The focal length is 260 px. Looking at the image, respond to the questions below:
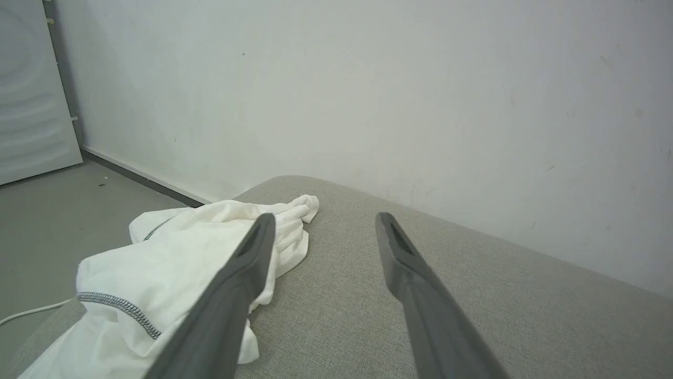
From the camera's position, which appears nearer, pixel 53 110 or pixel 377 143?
pixel 377 143

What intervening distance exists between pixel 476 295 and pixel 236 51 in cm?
76.0

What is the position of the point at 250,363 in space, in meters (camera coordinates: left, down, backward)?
(0.070, 0.151, -0.213)

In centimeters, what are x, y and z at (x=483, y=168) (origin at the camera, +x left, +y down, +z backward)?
(-32.3, -3.1, -55.2)

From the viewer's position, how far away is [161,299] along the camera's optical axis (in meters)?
0.20

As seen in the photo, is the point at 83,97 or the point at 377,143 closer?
the point at 377,143

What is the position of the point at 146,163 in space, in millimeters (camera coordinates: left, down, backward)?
(807, -85, -1107)

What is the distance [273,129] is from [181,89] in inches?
14.56

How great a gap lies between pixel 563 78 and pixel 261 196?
0.58m

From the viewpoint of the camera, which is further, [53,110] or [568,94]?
[53,110]

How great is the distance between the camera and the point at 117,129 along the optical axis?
3.624 feet

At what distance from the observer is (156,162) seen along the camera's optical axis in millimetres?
1072

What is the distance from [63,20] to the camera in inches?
38.44

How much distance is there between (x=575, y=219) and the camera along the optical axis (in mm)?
511

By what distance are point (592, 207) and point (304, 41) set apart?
2.320ft

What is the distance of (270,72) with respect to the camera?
0.68m

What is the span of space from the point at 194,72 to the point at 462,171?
80.8 cm

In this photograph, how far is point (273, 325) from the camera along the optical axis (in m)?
0.24

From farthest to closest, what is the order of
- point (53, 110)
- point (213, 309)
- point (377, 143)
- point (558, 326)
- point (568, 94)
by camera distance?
point (53, 110) → point (377, 143) → point (568, 94) → point (558, 326) → point (213, 309)

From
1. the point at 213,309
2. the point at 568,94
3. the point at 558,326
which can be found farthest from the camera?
the point at 568,94

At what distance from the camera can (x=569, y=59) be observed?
424mm

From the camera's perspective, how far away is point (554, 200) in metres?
0.52

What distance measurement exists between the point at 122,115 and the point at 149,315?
3.907 ft
